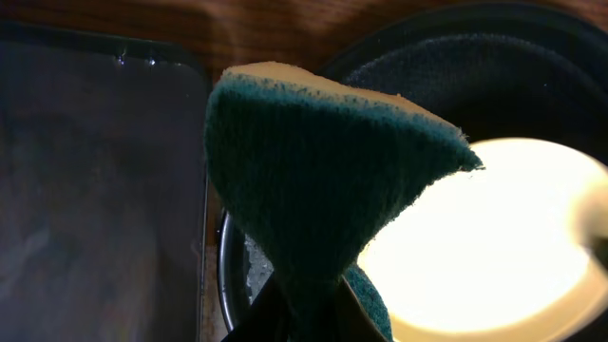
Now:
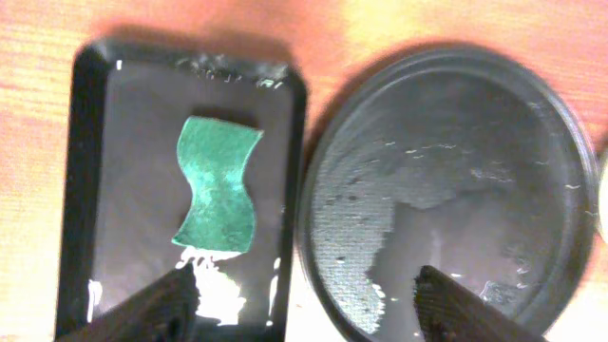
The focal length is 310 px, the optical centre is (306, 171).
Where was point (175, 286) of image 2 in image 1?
on the gripper
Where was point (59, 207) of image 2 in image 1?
out of view
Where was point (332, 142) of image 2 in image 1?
hidden
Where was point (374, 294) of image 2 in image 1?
out of view
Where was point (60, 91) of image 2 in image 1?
out of view
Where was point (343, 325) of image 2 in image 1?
out of view
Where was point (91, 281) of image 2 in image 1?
out of view
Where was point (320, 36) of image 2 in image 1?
out of view
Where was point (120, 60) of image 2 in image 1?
out of view
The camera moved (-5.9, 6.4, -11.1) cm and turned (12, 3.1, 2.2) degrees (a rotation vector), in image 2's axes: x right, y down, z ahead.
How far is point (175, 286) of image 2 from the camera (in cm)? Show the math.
Same point in image 1: it moves with the camera, so can't triangulate
Depth ≈ 8.0 cm
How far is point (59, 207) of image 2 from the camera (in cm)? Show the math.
Same point in image 1: out of view, so can't triangulate
Depth ≈ 27.4 cm
